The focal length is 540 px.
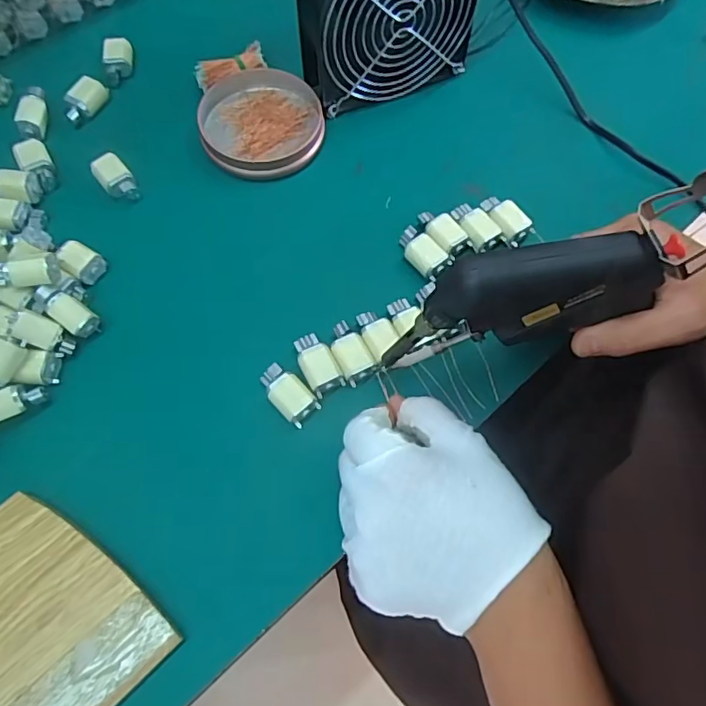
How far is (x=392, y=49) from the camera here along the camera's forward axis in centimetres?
38.0

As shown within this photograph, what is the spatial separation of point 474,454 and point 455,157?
0.795 feet

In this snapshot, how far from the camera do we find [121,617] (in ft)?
0.897

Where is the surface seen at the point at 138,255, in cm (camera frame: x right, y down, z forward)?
(-14.5, -6.6, 36.6)

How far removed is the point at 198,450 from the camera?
1.059 feet

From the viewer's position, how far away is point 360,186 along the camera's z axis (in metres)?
0.390

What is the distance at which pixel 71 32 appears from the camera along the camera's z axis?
43.5cm

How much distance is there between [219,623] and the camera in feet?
0.910

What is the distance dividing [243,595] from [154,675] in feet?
0.178

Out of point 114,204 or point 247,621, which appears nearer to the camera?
point 247,621

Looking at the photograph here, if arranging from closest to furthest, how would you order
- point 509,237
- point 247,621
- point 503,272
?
point 503,272 < point 247,621 < point 509,237

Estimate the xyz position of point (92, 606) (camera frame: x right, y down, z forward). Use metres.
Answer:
(-0.132, 0.128, 0.274)

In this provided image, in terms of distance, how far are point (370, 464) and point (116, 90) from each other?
1.166ft

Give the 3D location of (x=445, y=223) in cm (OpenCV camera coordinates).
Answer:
(6.2, -8.7, 36.2)

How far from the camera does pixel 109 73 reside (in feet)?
1.350

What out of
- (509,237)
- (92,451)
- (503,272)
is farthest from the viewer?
(509,237)

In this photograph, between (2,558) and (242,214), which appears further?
(242,214)

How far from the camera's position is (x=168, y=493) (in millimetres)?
310

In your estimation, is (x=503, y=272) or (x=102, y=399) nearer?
(x=503, y=272)

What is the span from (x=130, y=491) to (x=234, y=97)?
29.6cm

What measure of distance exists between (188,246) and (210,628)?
0.783 feet

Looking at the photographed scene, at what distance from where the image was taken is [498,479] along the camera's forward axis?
26.0 cm

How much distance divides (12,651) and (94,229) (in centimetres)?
25.3
